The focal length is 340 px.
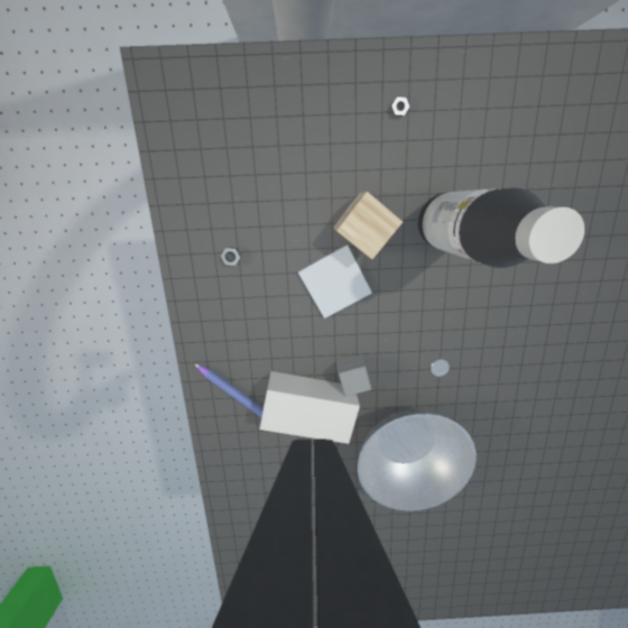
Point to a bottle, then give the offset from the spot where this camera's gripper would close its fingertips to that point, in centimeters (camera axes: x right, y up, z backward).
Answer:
(500, 227), offset (11.6, 10.1, -9.0)

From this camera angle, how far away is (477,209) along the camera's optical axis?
228mm

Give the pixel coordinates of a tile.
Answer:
[335,282]

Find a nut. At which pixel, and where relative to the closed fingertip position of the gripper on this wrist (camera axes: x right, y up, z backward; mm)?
(229, 261), offset (-83, 98, -215)

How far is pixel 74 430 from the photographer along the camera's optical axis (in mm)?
1348

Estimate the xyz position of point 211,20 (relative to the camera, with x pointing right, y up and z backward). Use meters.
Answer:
(-0.286, 0.816, -0.950)

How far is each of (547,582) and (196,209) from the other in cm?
69.6

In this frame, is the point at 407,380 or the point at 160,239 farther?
the point at 407,380

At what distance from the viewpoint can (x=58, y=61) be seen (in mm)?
969

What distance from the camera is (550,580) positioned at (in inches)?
19.71

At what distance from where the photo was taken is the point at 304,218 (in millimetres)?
331

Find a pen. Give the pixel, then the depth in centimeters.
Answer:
(231, 390), 37.8 centimeters

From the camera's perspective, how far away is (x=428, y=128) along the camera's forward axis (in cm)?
31.0

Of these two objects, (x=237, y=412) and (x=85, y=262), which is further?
(x=85, y=262)

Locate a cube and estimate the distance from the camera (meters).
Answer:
(353, 376), 0.354 meters

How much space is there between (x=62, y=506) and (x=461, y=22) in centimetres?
223.9

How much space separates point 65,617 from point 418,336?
2.376 m

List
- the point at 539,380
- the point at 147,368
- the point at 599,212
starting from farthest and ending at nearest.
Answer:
the point at 147,368 → the point at 539,380 → the point at 599,212

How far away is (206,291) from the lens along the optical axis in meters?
0.351

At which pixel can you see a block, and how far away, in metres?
(367,224), 0.295 metres

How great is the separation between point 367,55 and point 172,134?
18.3 centimetres

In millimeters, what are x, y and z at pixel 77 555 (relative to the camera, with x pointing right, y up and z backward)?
(-1076, -1101, -1555)

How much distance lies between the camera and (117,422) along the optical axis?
52.86 inches
